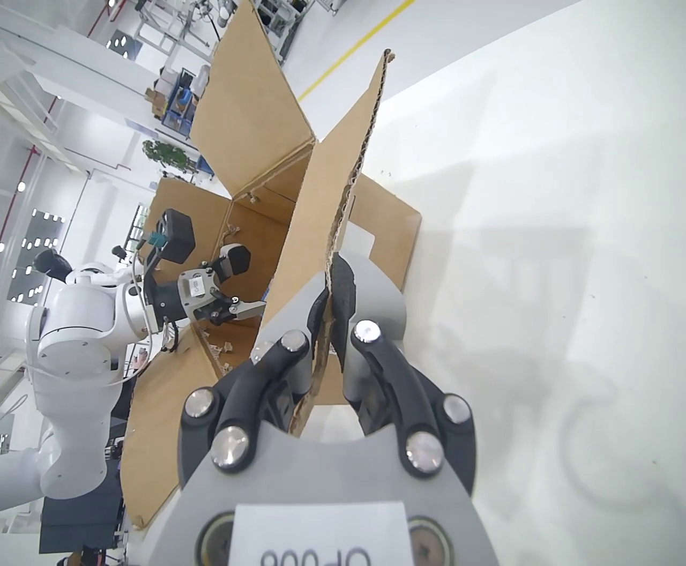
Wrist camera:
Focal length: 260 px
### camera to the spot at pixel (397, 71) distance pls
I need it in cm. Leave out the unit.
152

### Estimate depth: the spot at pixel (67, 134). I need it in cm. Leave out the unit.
482

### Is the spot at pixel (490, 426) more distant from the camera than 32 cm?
no

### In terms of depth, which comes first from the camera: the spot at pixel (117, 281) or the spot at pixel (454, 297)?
spot at pixel (454, 297)

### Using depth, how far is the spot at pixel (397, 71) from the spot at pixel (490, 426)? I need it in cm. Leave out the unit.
192

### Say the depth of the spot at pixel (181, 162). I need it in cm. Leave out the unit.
533

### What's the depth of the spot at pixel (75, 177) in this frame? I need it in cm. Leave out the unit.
545

